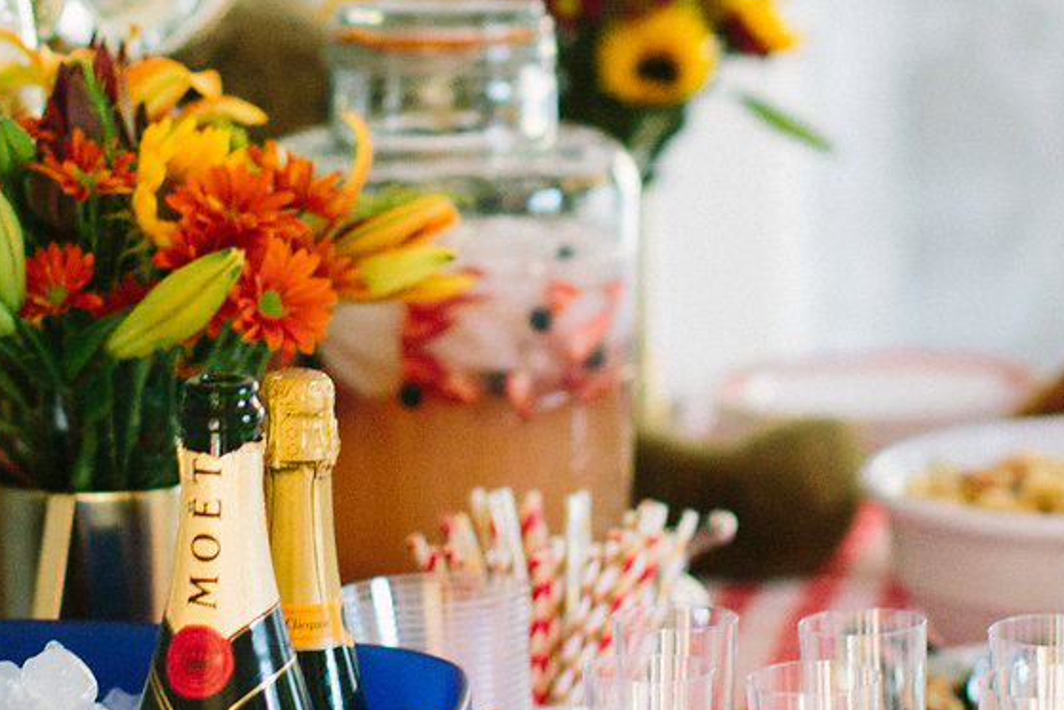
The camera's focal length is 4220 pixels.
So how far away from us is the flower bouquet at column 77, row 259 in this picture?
approximately 1.85 m
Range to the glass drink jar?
approximately 2.19 m
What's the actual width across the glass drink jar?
approximately 0.16 m
